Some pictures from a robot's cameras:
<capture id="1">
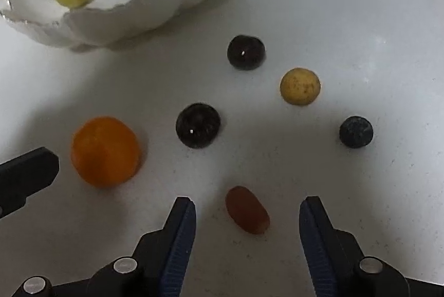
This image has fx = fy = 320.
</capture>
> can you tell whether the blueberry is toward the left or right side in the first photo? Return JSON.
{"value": "right"}
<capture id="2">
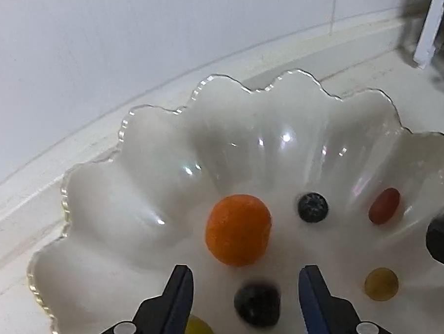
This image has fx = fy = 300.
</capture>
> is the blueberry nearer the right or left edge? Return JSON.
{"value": "right"}
